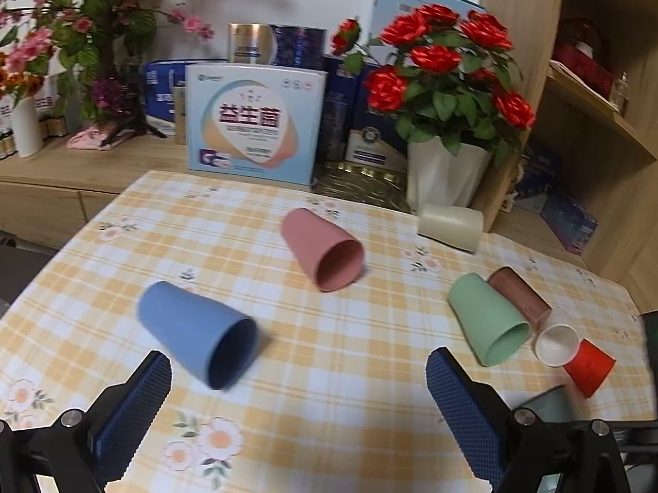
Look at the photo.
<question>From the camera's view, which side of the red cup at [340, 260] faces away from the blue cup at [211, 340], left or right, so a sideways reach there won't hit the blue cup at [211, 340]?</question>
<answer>right</answer>
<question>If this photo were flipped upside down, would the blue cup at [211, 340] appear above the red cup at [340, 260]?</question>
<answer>yes</answer>
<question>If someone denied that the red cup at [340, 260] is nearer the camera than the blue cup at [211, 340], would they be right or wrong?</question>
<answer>right</answer>
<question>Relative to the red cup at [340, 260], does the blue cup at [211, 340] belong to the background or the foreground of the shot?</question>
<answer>the foreground</answer>
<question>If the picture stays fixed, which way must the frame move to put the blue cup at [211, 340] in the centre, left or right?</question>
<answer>left</answer>
